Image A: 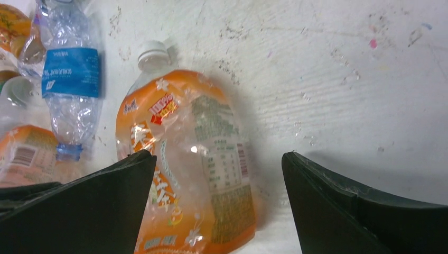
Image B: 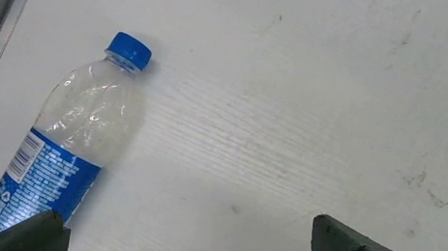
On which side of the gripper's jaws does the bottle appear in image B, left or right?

left

